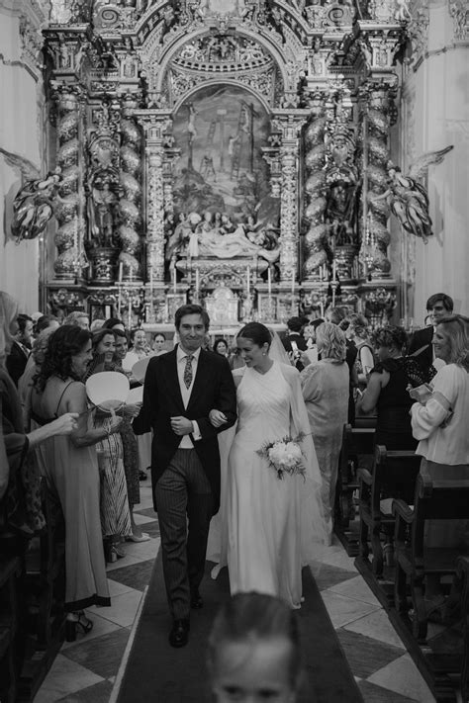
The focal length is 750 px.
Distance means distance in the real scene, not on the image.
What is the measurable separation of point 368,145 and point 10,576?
576 inches

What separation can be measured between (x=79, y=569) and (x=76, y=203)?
12.9 metres

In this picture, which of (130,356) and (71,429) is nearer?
(71,429)

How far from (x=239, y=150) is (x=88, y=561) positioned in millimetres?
15028

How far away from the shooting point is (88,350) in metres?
4.40

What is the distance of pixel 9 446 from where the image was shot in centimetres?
327

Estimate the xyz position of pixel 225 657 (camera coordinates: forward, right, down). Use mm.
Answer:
(1172, -15, 476)

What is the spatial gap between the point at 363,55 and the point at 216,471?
1424 cm

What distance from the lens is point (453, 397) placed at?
4.48 metres

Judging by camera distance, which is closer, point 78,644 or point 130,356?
point 78,644

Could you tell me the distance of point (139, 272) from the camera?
17312mm

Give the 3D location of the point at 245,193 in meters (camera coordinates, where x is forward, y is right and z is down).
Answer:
(18.00, 0.27, -3.79)

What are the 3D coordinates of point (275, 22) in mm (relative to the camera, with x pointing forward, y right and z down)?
(17422, 951, -7629)

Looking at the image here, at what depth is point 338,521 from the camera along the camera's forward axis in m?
7.17

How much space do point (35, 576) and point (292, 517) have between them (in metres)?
1.71

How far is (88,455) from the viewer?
14.7 feet

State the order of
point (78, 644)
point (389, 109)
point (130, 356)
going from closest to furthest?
point (78, 644), point (130, 356), point (389, 109)

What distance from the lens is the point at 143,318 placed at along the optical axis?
17312mm

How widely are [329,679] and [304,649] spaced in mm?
374

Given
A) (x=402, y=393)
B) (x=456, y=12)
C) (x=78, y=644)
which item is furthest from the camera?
(x=456, y=12)

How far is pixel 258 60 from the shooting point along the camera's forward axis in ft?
58.5

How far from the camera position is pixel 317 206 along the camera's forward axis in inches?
680

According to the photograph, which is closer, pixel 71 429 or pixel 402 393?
pixel 71 429
